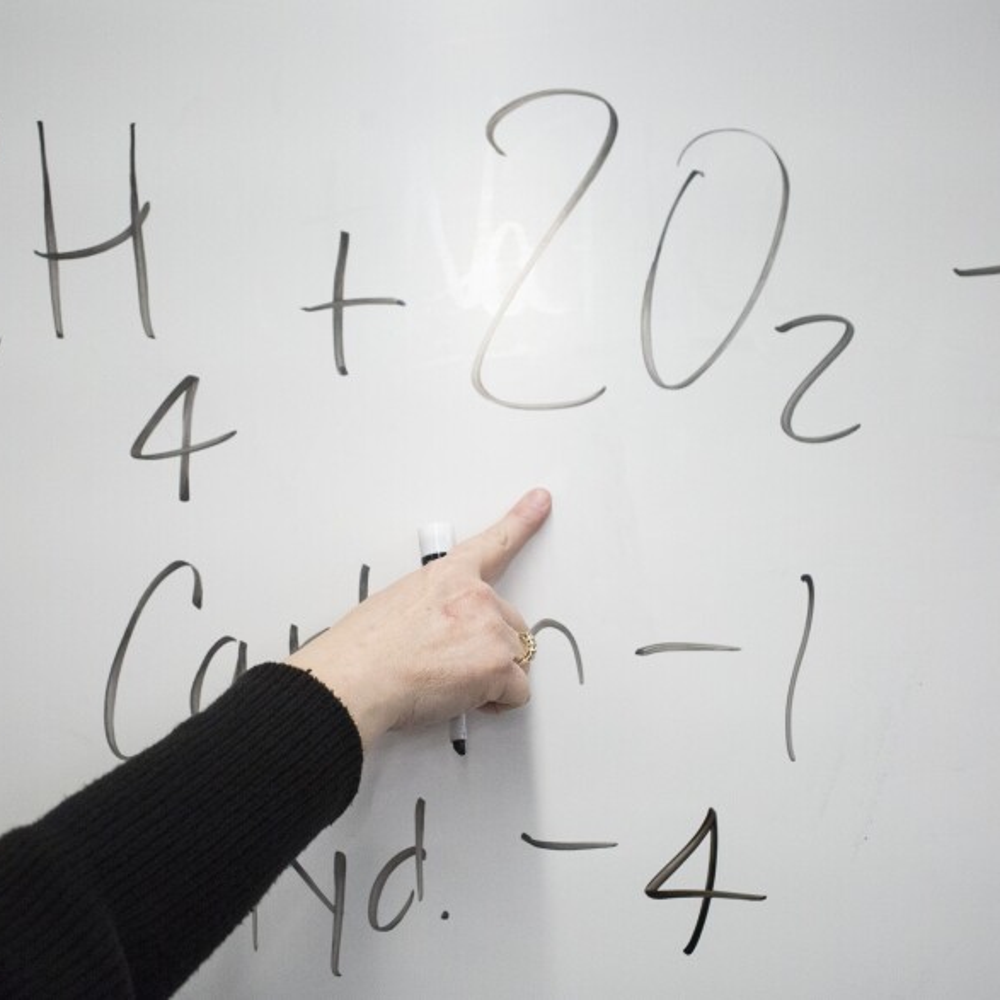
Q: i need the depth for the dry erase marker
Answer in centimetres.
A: Approx. 51.8 cm
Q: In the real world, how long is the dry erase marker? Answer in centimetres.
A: Approx. 12.2 cm
